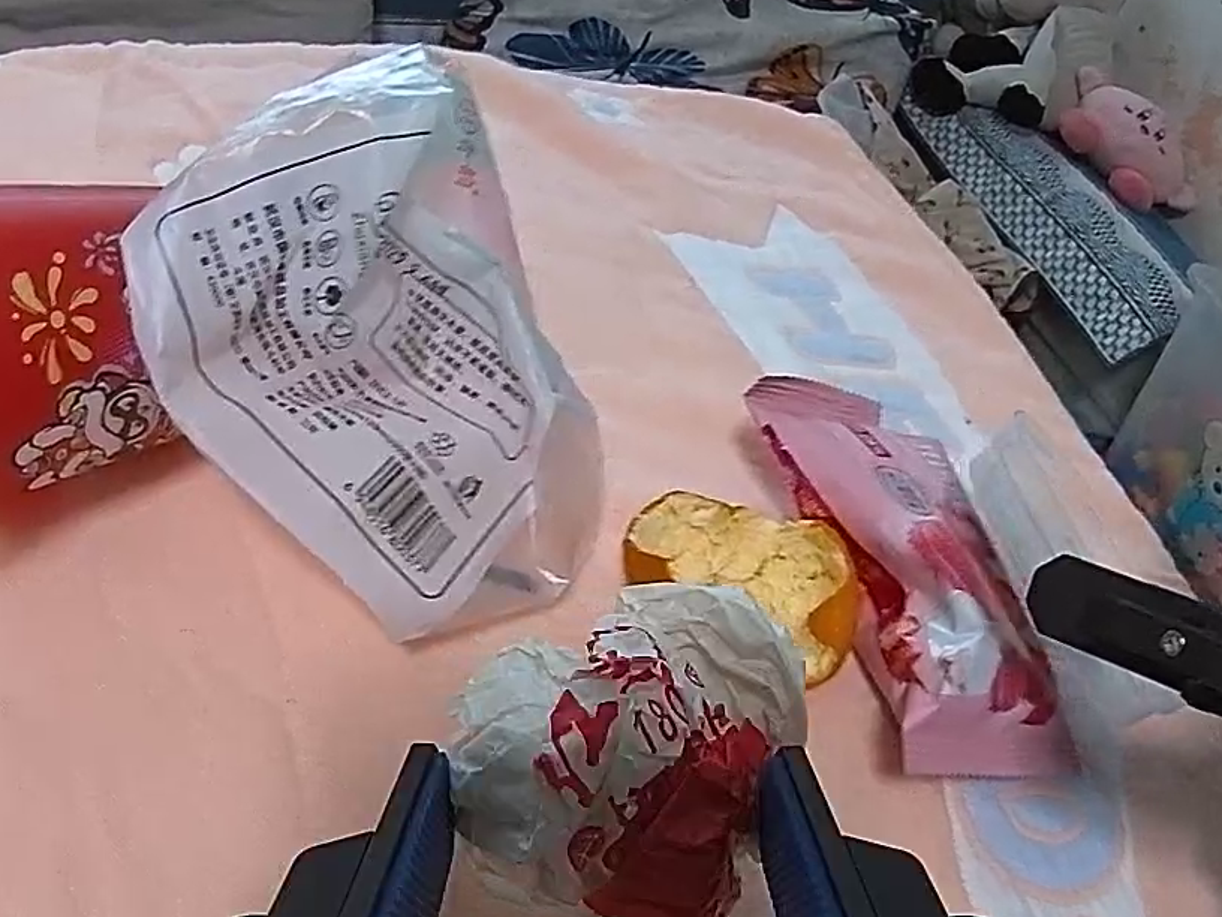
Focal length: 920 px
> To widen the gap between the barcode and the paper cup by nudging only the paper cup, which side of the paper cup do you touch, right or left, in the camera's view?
right
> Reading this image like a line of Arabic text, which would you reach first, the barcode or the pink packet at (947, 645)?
the pink packet
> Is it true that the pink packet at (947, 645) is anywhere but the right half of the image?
no
